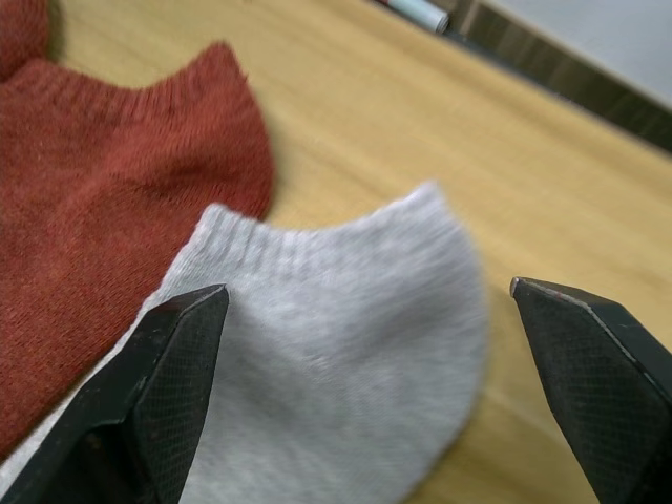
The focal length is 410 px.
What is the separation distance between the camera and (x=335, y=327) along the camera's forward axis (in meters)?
0.102

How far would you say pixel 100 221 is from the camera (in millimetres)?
112

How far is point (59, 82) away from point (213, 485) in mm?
131

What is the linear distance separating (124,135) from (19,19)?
62mm

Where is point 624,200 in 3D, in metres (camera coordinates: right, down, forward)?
(0.093, -0.016, 0.130)

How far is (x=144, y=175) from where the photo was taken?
0.390 ft

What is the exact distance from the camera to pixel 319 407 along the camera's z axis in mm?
98

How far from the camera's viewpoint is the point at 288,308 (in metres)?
0.105

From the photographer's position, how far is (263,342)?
100mm

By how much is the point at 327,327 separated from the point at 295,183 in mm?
46

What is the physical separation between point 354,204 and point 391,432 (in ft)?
0.206

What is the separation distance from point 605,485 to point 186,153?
0.411ft

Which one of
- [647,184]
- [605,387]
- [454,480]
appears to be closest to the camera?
[605,387]

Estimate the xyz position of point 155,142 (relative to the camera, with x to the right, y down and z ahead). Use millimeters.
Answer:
(-53, -32, 122)

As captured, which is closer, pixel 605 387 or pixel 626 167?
pixel 605 387

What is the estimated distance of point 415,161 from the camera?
13.0 cm

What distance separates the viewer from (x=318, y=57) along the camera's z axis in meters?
0.144

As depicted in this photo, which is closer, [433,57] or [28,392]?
[28,392]

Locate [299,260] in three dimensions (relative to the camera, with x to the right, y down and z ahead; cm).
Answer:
(-0.9, 0.3, 11.2)

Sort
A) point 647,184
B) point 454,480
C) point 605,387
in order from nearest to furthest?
point 605,387
point 454,480
point 647,184

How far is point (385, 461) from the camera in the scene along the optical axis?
0.310ft

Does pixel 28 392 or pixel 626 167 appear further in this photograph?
pixel 626 167
